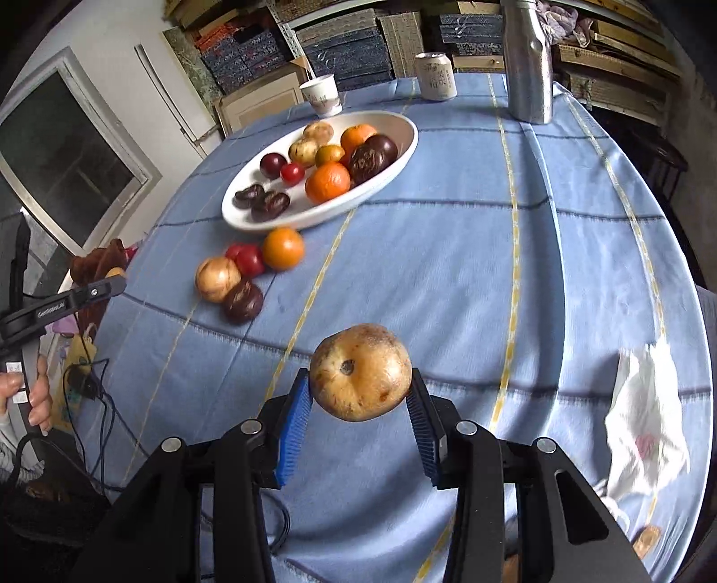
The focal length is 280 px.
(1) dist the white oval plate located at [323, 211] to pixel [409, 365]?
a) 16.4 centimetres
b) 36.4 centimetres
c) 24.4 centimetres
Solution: a) 16.4 centimetres
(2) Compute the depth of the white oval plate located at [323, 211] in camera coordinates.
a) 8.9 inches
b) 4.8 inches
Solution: a) 8.9 inches
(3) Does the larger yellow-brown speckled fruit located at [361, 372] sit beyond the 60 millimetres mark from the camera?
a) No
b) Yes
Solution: b) Yes
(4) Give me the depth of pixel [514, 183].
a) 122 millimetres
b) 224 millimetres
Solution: b) 224 millimetres
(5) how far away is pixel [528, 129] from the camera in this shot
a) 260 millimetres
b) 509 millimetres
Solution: a) 260 millimetres
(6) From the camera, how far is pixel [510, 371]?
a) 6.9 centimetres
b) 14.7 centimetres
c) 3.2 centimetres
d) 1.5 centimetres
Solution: b) 14.7 centimetres
